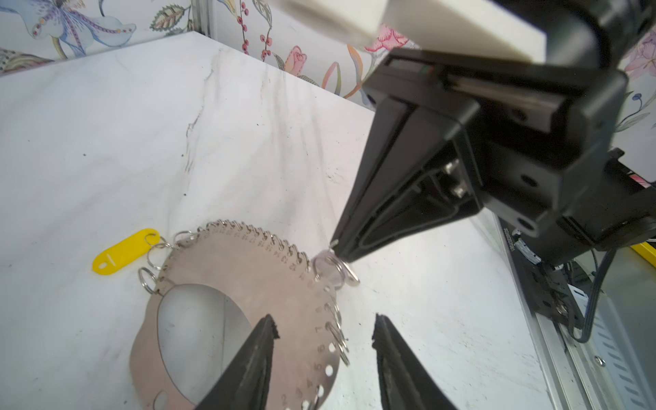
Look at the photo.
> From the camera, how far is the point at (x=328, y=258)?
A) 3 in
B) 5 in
B
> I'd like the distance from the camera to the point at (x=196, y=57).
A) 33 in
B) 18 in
B
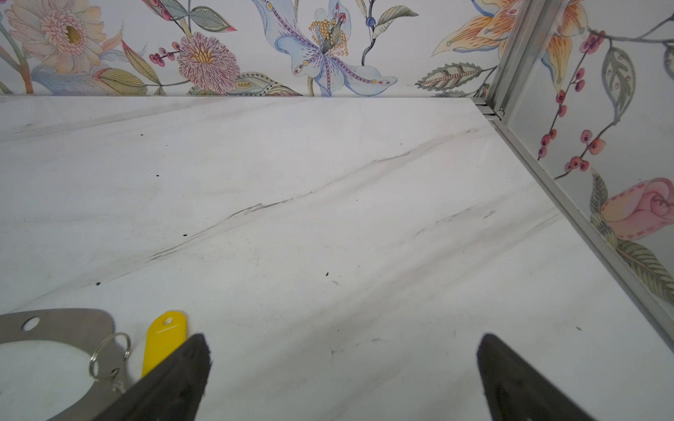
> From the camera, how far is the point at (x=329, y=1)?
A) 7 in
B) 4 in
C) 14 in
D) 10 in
C
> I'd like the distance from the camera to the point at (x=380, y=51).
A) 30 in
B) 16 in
B
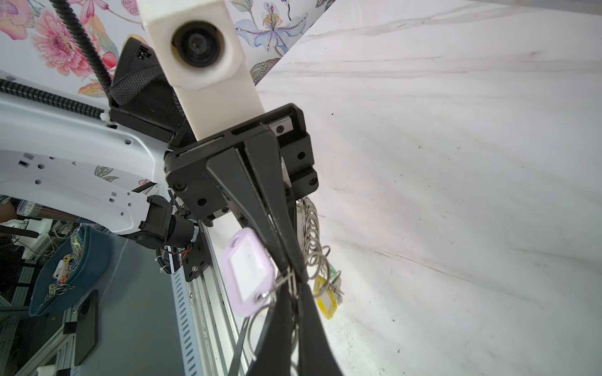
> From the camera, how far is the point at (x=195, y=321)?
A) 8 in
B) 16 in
B
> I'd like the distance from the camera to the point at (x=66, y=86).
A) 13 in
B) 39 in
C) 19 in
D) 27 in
C
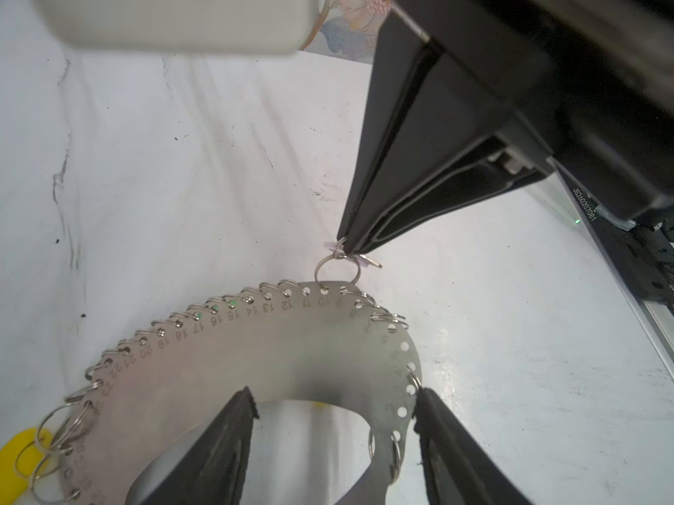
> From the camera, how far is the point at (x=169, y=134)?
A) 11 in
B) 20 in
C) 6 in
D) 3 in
A
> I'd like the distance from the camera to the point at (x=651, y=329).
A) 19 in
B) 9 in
B
